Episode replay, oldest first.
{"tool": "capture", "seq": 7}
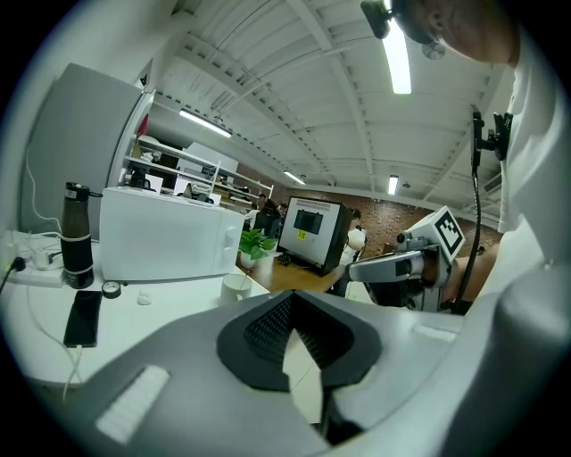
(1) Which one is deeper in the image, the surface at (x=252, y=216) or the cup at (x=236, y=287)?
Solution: My answer is the surface at (x=252, y=216).
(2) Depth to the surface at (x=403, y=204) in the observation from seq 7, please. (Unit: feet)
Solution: 12.1 ft, roughly.
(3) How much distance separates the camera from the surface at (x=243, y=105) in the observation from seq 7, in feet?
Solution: Somewhere near 6.6 ft.
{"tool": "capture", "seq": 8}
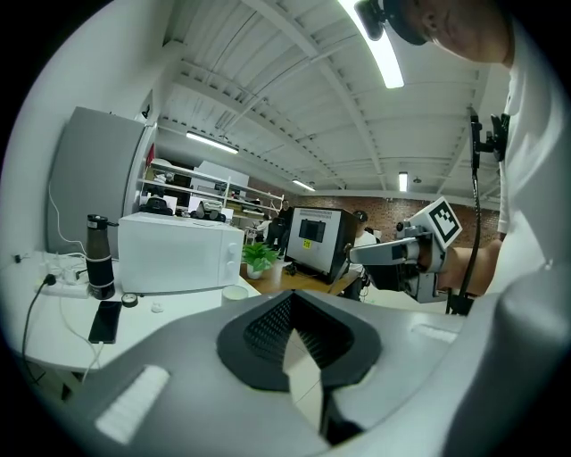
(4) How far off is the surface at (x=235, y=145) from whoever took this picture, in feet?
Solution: About 10.6 ft.
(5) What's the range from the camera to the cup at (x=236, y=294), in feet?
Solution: About 1.2 ft from the camera.
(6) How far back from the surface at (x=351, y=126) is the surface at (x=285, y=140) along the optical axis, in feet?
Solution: 2.1 ft, approximately.
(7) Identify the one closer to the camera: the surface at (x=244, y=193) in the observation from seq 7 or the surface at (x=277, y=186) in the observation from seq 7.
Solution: The surface at (x=244, y=193) in the observation from seq 7 sits closer.
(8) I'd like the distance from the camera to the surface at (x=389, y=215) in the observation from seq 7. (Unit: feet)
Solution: That's 12.8 ft.
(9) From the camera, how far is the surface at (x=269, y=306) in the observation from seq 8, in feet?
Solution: That's 0.3 ft.
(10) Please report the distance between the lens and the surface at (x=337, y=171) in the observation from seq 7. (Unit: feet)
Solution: It's 13.5 ft away.
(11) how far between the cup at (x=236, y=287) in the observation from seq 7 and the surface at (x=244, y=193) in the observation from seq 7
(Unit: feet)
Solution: roughly 11.9 ft
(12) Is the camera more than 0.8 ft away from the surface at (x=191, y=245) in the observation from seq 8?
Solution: yes
